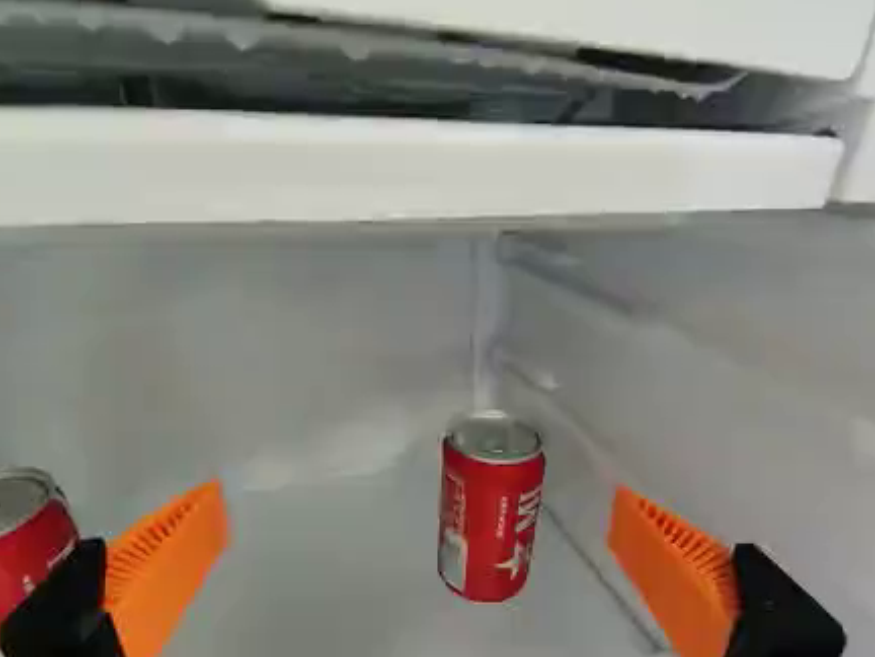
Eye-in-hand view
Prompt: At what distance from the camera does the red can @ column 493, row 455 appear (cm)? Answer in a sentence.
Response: From the viewpoint of this photo, the red can @ column 493, row 455 is 25.1 cm away.

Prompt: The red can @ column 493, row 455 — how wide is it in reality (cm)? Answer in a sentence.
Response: In reality, the red can @ column 493, row 455 is 5.5 cm wide.

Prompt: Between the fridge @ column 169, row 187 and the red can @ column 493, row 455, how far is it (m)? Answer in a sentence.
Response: The red can @ column 493, row 455 and the fridge @ column 169, row 187 sit about 0.202 m from each other.

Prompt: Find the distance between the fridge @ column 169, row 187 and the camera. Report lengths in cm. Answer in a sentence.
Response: The fridge @ column 169, row 187 appears at a camera distance of 7.7 cm.

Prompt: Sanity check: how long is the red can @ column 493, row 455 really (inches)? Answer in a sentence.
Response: The true length of the red can @ column 493, row 455, not its pixel size, is 4.3 in.

